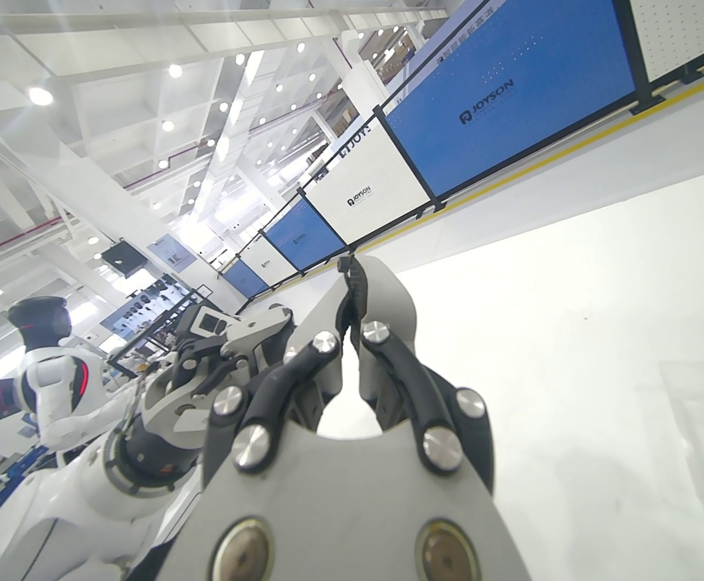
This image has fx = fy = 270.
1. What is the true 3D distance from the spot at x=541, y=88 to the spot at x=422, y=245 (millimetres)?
roughly 1291 millimetres
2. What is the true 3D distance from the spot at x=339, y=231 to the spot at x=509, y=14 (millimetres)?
roughly 2306 millimetres
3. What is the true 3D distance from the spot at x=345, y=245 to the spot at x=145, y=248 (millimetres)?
roughly 4044 millimetres
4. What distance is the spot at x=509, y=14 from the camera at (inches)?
Roughly 59.3 inches from the viewpoint.
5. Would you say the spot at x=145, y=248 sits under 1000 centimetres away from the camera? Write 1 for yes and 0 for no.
1
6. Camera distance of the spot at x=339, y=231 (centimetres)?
324.0 centimetres.
